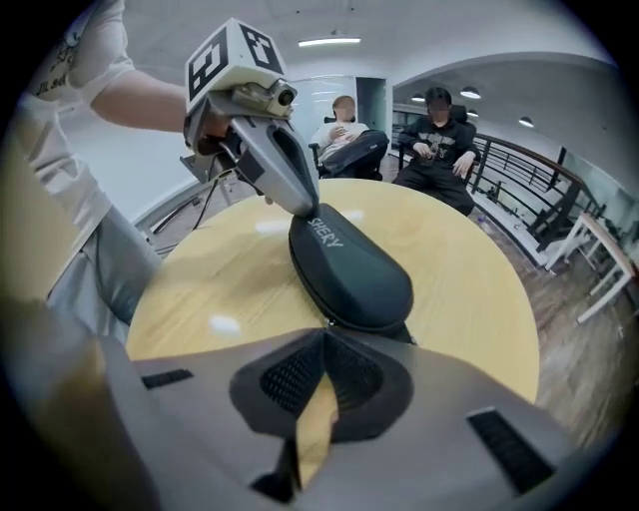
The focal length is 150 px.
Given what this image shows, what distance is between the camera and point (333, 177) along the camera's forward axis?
822 mm

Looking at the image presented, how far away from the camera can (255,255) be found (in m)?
0.211

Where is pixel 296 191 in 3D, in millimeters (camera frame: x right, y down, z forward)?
(-23, -51, 118)

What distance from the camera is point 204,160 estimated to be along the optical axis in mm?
111

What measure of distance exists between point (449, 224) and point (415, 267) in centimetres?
13.6

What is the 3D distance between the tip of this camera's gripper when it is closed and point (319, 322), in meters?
0.031

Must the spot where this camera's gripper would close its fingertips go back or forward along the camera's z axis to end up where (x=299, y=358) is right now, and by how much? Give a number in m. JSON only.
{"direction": "back", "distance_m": 0.031}

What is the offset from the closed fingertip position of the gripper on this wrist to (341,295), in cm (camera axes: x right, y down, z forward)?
(2.1, -2.1, 0.3)

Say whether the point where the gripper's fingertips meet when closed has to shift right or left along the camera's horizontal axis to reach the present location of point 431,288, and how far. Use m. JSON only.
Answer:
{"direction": "right", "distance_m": 0.126}

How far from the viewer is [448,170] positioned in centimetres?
77.7

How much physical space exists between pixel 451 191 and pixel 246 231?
1132 mm

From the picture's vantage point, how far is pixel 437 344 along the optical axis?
102mm

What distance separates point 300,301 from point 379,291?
0.083 m

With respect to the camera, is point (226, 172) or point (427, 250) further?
point (427, 250)

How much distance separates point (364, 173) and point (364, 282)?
108.0cm

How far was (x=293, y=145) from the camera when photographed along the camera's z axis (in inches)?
5.23

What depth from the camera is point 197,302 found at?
0.515ft

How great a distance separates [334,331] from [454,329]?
11.8 cm

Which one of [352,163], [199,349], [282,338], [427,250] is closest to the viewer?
[282,338]

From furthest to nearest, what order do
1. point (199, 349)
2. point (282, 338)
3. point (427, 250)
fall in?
point (427, 250)
point (199, 349)
point (282, 338)

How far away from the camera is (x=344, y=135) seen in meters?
1.073

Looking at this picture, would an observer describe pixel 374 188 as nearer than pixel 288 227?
No

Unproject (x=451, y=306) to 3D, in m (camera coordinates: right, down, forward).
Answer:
(0.133, 0.056, 0.123)

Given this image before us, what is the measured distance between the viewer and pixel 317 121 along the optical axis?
11.292 ft

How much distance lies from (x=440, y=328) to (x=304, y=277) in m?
0.137

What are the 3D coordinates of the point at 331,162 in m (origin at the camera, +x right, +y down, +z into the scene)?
(0.050, -0.527, 0.800)

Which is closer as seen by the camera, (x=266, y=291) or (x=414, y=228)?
(x=266, y=291)
